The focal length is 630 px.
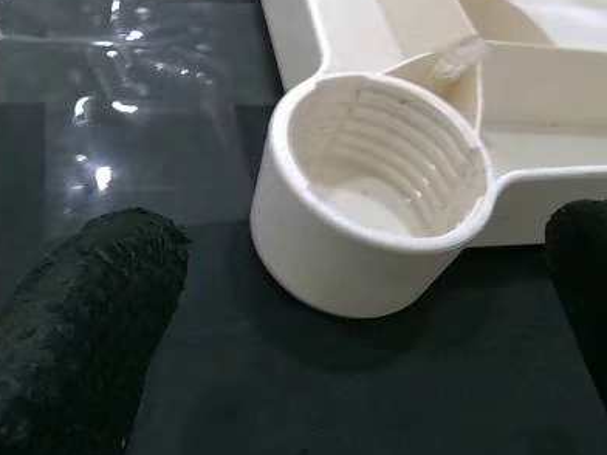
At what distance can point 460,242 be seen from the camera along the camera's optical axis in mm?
140

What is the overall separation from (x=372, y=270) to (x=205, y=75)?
10.4cm

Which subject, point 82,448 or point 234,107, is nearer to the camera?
point 82,448

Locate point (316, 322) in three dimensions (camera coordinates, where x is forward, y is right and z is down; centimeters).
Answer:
(16.7, 0.3, 2.5)

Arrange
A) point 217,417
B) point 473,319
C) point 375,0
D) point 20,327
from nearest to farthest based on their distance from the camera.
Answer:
point 20,327 < point 217,417 < point 473,319 < point 375,0

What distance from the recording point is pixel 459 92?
18.3cm

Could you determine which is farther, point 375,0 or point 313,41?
point 375,0

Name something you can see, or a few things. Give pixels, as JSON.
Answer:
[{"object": "clear plastic sheet", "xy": [110, 54]}]

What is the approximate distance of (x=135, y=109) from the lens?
0.638ft

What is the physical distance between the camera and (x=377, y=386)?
0.16 meters

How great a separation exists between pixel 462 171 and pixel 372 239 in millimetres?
40

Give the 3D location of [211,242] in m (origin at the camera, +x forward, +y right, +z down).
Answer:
(0.173, -0.025, 0.004)

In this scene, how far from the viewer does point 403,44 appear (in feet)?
0.69

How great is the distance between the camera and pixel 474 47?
17.9cm

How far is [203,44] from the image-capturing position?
0.22 m

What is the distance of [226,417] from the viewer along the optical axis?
147 mm

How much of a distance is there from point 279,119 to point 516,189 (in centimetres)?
6.4

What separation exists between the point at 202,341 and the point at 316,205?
4.8 centimetres
